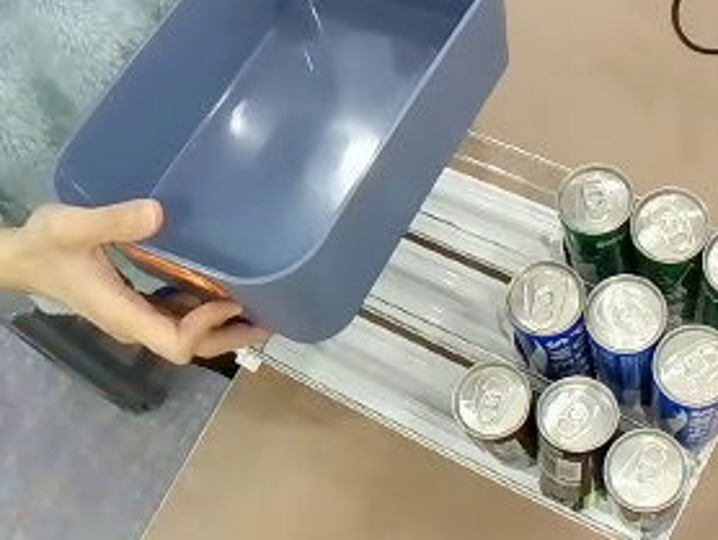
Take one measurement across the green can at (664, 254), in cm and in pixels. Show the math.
Actual size ≈ 4.2 cm
Edge pixels: (637, 250), (701, 260)
Apparent size = √((701 − 637)² + (260 − 250)²) = 65 px
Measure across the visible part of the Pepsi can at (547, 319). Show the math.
Actual size ≈ 4.6 cm
Edge pixels: (510, 323), (582, 317)
Apparent size = √((582 − 510)² + (323 − 317)²) = 72 px
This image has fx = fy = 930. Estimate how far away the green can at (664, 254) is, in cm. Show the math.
Depth = focal length × actual size ÷ apparent size = 930 × 4.2 ÷ 65 = 60.1 cm
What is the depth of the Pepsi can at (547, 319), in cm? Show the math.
Depth = focal length × actual size ÷ apparent size = 930 × 4.6 ÷ 72 = 59.4 cm
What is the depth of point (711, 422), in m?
0.578
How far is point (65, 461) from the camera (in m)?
1.860
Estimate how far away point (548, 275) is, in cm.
58.8
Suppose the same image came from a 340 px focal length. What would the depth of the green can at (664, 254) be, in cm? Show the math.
Depth = focal length × actual size ÷ apparent size = 340 × 4.2 ÷ 65 = 22.0 cm
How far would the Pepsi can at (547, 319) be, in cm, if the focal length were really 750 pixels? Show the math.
Depth = focal length × actual size ÷ apparent size = 750 × 4.6 ÷ 72 = 47.9 cm
